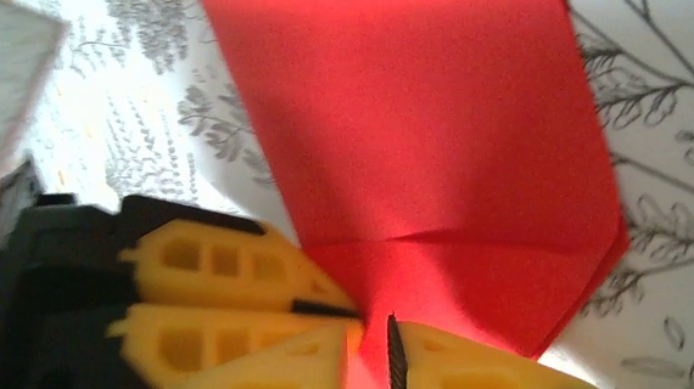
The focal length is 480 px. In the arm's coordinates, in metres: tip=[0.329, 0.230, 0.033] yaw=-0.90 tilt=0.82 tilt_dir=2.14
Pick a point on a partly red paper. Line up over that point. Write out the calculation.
Partly red paper: at (384, 5)
Going straight down, the gripper lands at: (443, 292)
Offset right in the image ~ -0.019 m
Offset up in the image ~ 0.062 m
Image right, in the arm's axes = (cos(yaw), sin(yaw)) = (cos(-0.90), sin(-0.90)) = (0.622, -0.783)
Image up, in the arm's axes = (-sin(yaw), cos(yaw)) = (0.783, 0.622)
Move = offset right * image right + offset up * image up = -0.019 * (0.622, -0.783) + 0.062 * (0.783, 0.622) = (0.037, 0.053) m
Target = tip + move = (0.329, 0.230) + (0.037, 0.053) = (0.366, 0.283) m
Distance to move = sqrt(0.037**2 + 0.053**2) = 0.065 m
Already lined up (within 0.02 m)? 0.065 >= 0.02, so no
